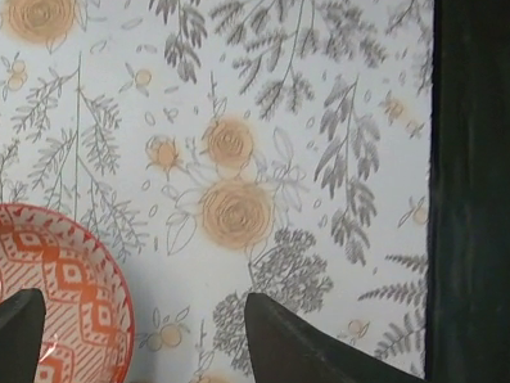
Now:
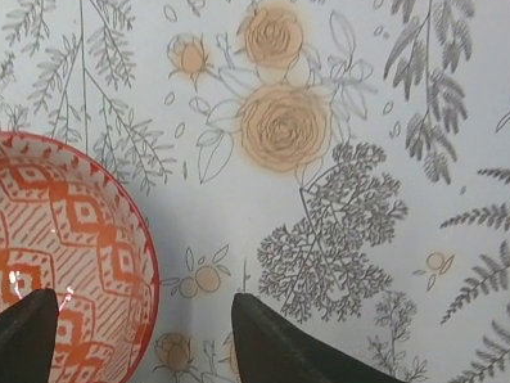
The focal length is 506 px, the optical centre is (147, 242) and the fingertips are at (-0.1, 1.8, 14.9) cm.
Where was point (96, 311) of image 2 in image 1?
[75, 358]
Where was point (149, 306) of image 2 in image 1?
[125, 351]
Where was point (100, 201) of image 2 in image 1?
[86, 264]
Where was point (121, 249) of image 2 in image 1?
[100, 306]
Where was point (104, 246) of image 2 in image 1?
[86, 302]
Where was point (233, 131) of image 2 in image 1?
[196, 214]
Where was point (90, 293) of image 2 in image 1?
[71, 343]
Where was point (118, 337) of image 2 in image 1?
[95, 380]
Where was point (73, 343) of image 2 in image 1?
out of view
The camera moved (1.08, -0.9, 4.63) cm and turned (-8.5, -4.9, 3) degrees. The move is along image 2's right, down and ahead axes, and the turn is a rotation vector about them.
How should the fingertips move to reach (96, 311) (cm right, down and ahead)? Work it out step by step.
Match in image 1: (75, 358)
Lens distortion: small
Corrected for the turn = (75, 358) rotated by (8.5, 4.9, -3) degrees = (124, 283)
Disparity in x = 124 − 96 = 28 px
Pixels from centre = 124 − 147 = -23 px
Depth = (focal length × move right − pixels from centre × move ahead) / disparity = (506 × 1.08 − (-23) × 4.63) / 28 = (546.48 − (-106.49)) / 28 = 652.97 / 28 = 23.3 cm
Right of the camera = (x − centre x) × depth / focal length = (96 − 147) × 23.3 / 506 = -2.3 cm
Down from the camera = (y − centre y) × depth / focal length = (311 − 242) × 23.3 / 506 = 3.2 cm
Offset = (right, down, depth) − fingertips = (-2.3, 3.2, 23.3) − (-0.1, 1.8, 14.9) = (-2.2, 1.4, 8.4) cm
If I closed now, would that point be between the fingertips? no
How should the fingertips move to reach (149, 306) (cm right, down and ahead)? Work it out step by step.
Match in image 1: (125, 351)
Lens distortion: small
Corrected for the turn = (125, 351) rotated by (8.5, 4.9, -3) degrees = (172, 274)
Disparity in y = 274 − 306 = -32 px
Pixels from centre = 274 − 242 = 32 px
Depth = (focal length × move down − pixels from centre × move ahead) / disparity = (506 × (-0.9) − 32 × 4.63) / (-32) = (-455.4 − 148.16) / (-32) = -603.56 / (-32) = 18.9 cm
Right of the camera = (x − centre x) × depth / focal length = (149 − 147) × 18.9 / 506 = 0.1 cm
Down from the camera = (y − centre y) × depth / focal length = (306 − 242) × 18.9 / 506 = 2.4 cm
Offset = (right, down, depth) − fingertips = (0.1, 2.4, 18.9) − (-0.1, 1.8, 14.9) = (0.2, 0.6, 4.0) cm
If I closed now, would that point be between the fingertips? no
